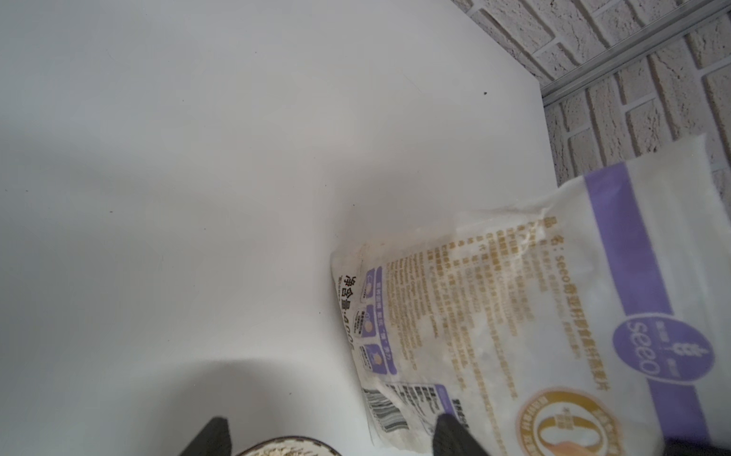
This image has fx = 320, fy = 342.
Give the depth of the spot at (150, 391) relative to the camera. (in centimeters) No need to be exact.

16 centimeters

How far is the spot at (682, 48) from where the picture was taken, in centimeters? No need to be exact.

58 centimeters

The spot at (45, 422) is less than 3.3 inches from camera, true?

No

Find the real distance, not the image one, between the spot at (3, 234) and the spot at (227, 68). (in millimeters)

170 millimeters

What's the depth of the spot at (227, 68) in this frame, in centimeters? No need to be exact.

24 centimeters

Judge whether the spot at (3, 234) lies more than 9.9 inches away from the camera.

No

